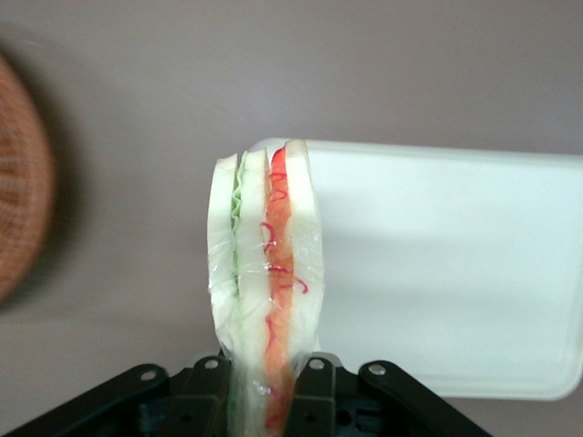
From the camera's viewpoint, the closer of the point at x=2, y=279 and the point at x=468, y=262 is the point at x=2, y=279.
In this image, the depth of the point at x=77, y=127 is roughly 34.2 centimetres.
The point at x=189, y=321 is at a depth of 37.8 centimetres.
Seen from the camera, the point at x=460, y=219 lies at a depth of 36.8 centimetres.
Measured from the camera, the point at x=93, y=311 is 37.2 centimetres away.
In camera coordinates, the point at x=347, y=69 has a depth of 34.3 centimetres.
